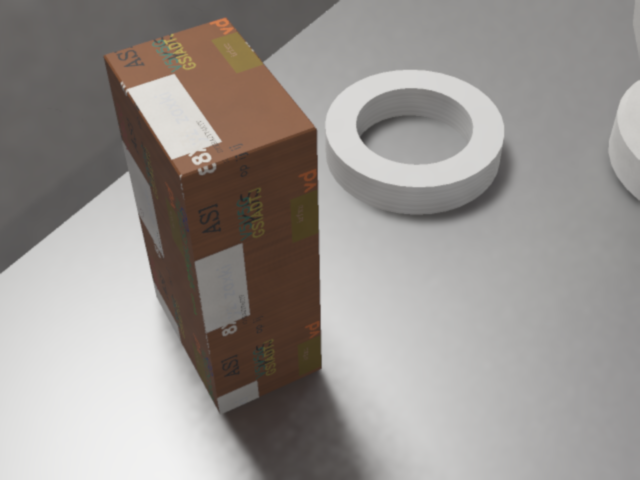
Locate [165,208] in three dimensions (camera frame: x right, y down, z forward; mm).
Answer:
(-69, -14, 428)

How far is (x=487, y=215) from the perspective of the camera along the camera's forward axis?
59.8 centimetres

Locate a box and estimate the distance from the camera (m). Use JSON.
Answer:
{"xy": [224, 206], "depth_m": 0.398}

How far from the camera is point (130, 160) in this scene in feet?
1.528

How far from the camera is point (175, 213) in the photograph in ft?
1.351

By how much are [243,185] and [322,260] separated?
0.185 m

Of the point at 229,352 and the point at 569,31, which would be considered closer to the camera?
the point at 229,352

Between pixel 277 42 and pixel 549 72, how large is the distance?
433 mm

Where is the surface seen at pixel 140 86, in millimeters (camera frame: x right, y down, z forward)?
(-78, -66, 414)

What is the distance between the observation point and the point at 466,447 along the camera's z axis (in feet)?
1.600

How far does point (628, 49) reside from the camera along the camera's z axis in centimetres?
71.2

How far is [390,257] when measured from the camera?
575 mm

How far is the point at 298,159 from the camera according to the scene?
0.401 meters

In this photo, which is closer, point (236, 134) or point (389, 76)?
point (236, 134)

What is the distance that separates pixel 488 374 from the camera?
1.698 feet

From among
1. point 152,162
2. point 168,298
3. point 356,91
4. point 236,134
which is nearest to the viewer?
point 236,134

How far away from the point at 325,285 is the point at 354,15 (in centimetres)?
27.4

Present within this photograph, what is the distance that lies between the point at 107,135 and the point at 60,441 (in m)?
0.447
